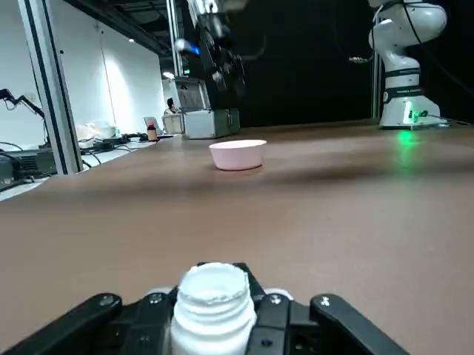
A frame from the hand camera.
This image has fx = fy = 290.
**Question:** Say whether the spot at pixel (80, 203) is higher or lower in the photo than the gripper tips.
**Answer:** higher

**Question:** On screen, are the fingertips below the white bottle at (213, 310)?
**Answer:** no

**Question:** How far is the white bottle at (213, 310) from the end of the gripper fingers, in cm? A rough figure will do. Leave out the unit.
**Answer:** 6

